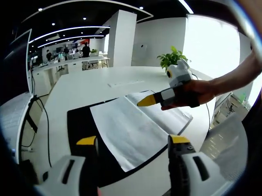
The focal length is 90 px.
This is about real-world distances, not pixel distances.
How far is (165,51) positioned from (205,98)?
285.7cm

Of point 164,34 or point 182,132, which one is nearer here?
point 182,132

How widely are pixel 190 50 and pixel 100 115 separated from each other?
2.711 m

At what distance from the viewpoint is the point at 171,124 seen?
28.7cm

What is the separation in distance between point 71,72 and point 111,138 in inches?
90.77

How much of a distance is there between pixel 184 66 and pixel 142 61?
11.216 feet

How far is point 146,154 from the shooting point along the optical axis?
0.193 metres

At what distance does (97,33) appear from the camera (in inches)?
196.54

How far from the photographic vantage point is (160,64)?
8.913ft

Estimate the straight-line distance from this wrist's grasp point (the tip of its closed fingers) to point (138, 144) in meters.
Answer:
0.128

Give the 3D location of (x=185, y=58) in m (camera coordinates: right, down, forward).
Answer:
(0.593, -0.436, 0.754)

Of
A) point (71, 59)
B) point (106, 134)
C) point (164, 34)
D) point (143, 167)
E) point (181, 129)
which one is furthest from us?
point (71, 59)

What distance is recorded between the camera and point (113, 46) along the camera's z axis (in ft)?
7.911

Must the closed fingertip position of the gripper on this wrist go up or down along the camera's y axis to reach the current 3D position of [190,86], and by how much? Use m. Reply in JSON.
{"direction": "up", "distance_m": 0.089}

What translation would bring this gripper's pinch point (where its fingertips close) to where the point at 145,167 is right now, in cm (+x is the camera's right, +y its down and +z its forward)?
(2.9, 11.5, 4.7)

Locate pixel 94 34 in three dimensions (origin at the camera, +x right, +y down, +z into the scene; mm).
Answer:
(-2988, -4981, 4940)

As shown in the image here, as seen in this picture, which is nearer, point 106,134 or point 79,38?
point 106,134

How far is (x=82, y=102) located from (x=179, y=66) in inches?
16.63

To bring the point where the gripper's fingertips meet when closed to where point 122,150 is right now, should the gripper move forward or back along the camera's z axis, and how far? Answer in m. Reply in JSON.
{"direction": "forward", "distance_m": 0.083}

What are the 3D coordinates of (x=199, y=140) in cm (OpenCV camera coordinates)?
(25.5, 16.2, 22.1)

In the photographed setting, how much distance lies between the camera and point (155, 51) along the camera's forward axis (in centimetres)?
268.6

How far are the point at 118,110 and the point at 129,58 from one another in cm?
298.8

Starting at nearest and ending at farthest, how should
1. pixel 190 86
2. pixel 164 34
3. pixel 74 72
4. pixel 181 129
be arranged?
pixel 190 86 → pixel 181 129 → pixel 74 72 → pixel 164 34

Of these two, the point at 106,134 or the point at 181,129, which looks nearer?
the point at 106,134

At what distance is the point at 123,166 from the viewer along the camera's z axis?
158mm

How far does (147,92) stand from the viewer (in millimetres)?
504

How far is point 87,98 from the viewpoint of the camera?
0.403 meters
